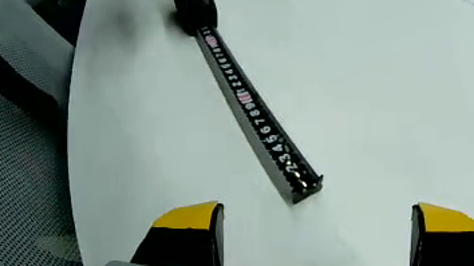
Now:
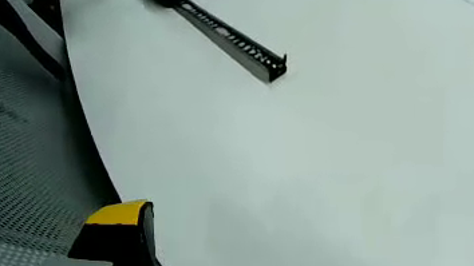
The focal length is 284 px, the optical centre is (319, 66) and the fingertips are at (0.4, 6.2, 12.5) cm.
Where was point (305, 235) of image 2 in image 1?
out of view
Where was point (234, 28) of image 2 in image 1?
[261, 98]
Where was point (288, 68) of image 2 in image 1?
[322, 188]
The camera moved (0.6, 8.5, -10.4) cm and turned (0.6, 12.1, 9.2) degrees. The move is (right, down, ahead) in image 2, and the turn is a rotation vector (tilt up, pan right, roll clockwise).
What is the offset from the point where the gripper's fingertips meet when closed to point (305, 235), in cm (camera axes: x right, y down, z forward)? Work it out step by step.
Same point in image 1: out of view, so can't triangulate
Depth by eye ≈ 17.6 cm
Right of the camera ≈ -1.0 cm
Down from the camera ≈ 12.0 cm
Offset = (right, down, depth) - fingertips = (-1.0, 12.0, 17.6) - (0.4, 6.2, 12.5) = (-1.4, 5.8, 5.1) cm
Between the fingers? no
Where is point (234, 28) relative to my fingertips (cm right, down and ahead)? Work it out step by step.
Same point in image 1: (261, 98)
Lens distortion: small
With the camera's turn undone = (261, 98) rotated by (-0.6, -12.1, -9.2) degrees = (202, 118)
Shift in y = 118 - 28 = 90 px
Pixels from centre = 118 - 66 = 52 px
Depth = (focal length * move down - pixels from centre * move ahead) / shift = (284 * 8.5 - 52 * (-10.4)) / 90 = (2414 - (-540.8)) / 90 = 2954.8 / 90 = 32.8 cm
Right of the camera ≈ -10.1 cm
Down from the camera ≈ -4.6 cm
Offset = (right, down, depth) - fingertips = (-10.1, -4.6, 32.8) - (0.4, 6.2, 12.5) = (-10.5, -10.8, 20.3) cm
Between the fingers? no
